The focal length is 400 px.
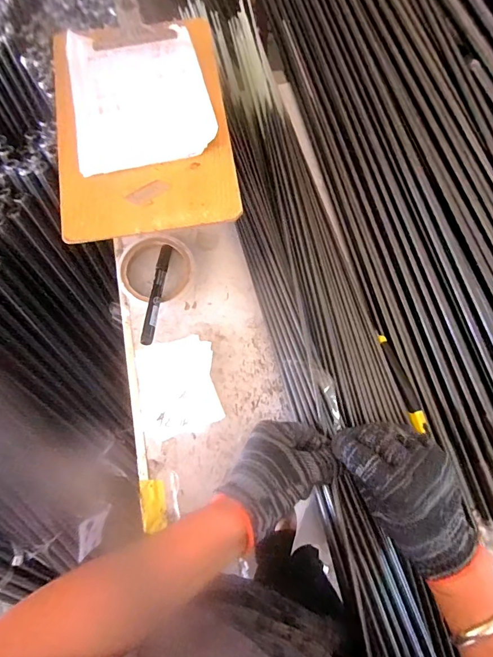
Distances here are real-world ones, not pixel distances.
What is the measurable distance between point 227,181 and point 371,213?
0.681ft

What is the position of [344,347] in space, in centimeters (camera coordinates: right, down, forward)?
(11.7, 2.2, 46.8)

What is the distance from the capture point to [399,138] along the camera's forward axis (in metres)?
0.53

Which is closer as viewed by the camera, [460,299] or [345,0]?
[460,299]

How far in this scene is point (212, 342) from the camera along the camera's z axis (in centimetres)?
50.2

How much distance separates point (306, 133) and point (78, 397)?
684mm

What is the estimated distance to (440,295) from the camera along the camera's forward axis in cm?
47.6

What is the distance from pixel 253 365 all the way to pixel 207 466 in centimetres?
13.1

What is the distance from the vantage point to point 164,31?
1.565 ft

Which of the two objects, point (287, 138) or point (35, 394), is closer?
point (287, 138)

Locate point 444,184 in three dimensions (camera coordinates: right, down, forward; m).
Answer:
(0.263, -0.191, 0.514)

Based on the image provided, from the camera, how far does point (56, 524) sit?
0.87 metres

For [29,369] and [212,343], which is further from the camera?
[29,369]

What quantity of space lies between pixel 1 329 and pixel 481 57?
33.50 inches

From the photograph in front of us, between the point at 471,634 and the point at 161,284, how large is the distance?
1.484 feet

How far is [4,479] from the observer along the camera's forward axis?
0.74 metres

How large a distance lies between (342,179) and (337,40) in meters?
0.23

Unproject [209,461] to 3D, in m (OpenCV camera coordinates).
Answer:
(-0.043, 0.156, 0.469)

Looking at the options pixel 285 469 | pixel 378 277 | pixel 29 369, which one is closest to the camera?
pixel 285 469

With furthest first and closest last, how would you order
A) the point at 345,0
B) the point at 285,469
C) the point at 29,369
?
1. the point at 29,369
2. the point at 345,0
3. the point at 285,469

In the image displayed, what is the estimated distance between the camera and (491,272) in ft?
1.56

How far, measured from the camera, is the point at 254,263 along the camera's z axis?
1.592ft

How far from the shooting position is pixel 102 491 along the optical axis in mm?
939
